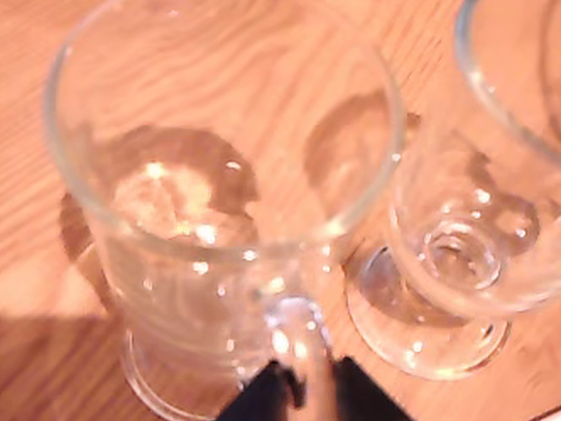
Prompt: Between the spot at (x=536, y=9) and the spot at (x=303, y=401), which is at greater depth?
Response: the spot at (x=536, y=9)

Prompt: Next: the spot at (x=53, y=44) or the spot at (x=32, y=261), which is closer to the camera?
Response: the spot at (x=32, y=261)

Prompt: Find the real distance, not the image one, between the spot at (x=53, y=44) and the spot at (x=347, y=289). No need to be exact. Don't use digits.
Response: fourteen centimetres

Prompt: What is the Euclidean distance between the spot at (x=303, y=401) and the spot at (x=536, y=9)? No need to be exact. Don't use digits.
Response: ten centimetres

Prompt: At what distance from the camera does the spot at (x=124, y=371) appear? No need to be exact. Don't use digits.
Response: twenty-two centimetres

